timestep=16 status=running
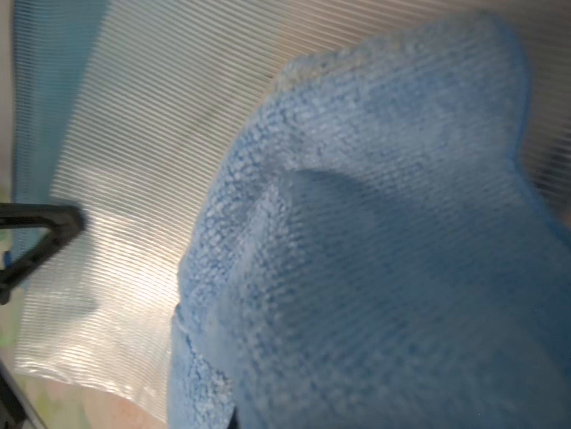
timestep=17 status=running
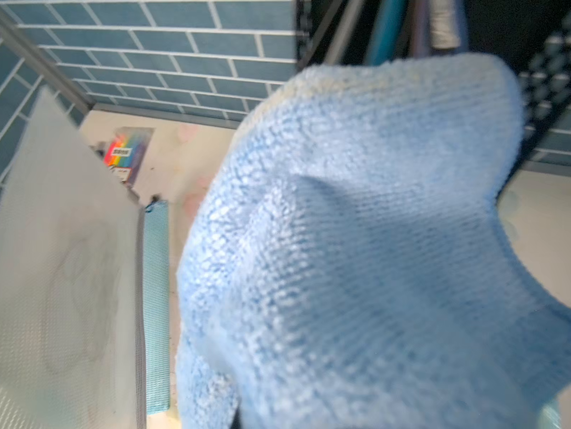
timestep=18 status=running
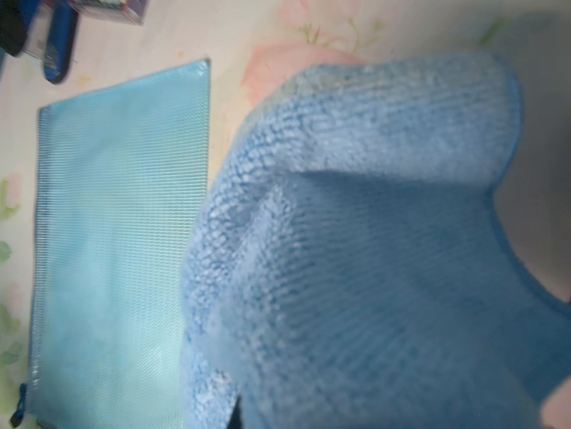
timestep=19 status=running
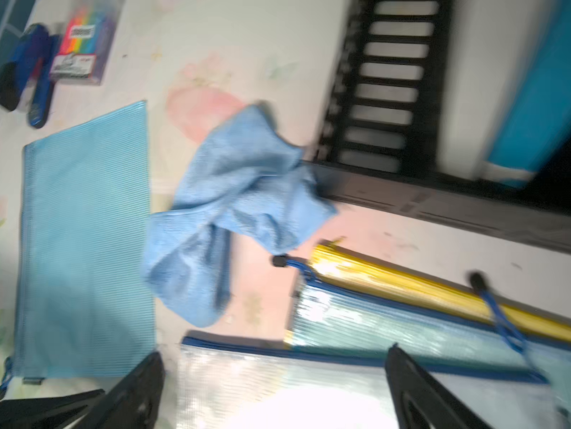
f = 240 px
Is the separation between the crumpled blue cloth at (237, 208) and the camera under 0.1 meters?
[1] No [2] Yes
1
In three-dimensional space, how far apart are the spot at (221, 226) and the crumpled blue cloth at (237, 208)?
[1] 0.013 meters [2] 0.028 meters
2
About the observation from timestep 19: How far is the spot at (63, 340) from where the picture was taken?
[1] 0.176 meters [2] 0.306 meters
2
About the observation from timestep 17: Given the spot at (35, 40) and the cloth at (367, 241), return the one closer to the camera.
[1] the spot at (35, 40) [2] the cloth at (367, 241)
2
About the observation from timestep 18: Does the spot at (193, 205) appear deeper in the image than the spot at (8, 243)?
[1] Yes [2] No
2
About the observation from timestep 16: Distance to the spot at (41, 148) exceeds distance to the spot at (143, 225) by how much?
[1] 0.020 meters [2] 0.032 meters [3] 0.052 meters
2
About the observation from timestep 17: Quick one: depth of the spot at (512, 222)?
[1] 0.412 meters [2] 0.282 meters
1
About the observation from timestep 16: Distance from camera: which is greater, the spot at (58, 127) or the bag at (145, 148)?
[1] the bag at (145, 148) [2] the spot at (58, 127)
2
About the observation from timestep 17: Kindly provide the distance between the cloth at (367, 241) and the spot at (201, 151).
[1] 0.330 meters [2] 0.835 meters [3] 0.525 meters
3
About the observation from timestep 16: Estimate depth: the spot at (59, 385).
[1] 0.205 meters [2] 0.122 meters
1
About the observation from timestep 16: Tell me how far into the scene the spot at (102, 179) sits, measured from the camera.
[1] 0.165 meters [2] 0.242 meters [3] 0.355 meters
1
